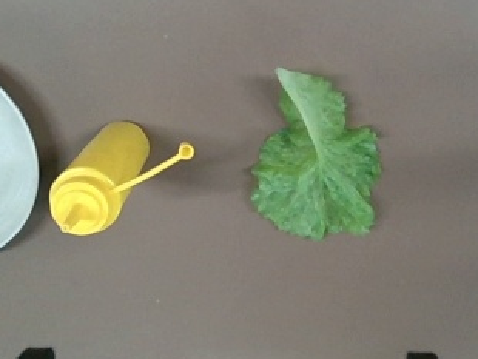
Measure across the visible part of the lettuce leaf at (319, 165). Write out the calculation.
True size ~ 13.9 cm
Edge pixels: (303, 237), (337, 89)
Size in pixels = sqrt((337 - 303)**2 + (237 - 89)**2) = 152 px
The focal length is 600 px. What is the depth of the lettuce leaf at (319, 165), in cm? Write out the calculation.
Distance = focal length * true size / size in pixels = 600 * 13.9 / 152 = 54.9 cm
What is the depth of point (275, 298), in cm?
57.8
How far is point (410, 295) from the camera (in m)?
0.578
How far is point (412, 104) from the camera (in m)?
0.522
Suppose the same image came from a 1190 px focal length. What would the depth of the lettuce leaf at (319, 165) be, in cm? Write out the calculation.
Distance = focal length * true size / size in pixels = 1190 * 13.9 / 152 = 108.8 cm
